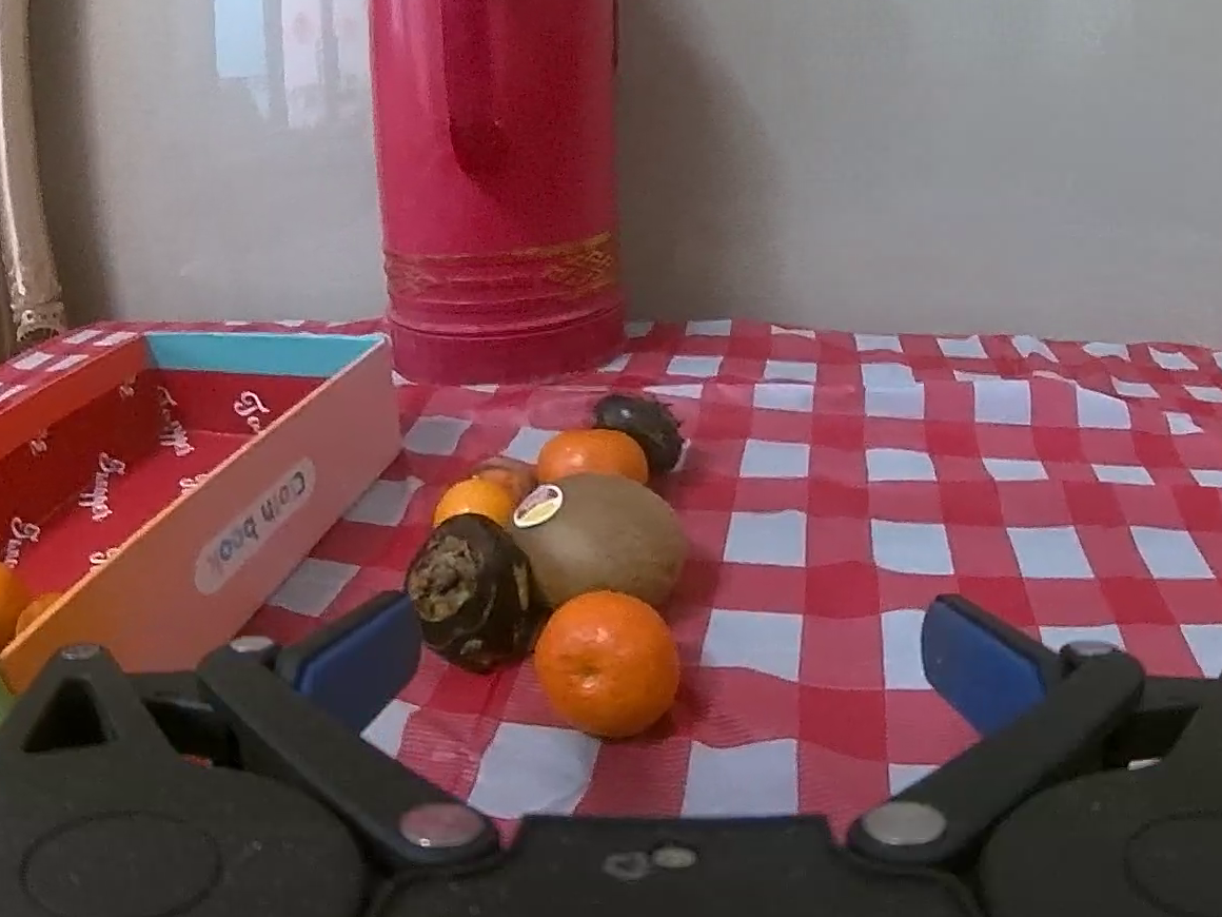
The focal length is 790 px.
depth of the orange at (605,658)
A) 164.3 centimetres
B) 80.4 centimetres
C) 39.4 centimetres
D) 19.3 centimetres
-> D
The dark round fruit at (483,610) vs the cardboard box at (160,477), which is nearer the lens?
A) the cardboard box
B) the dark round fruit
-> B
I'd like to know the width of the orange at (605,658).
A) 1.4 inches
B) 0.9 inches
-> A
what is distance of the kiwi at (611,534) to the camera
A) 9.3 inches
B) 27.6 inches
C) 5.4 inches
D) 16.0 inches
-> A
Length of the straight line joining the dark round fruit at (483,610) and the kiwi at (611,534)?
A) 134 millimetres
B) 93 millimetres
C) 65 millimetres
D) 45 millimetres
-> D
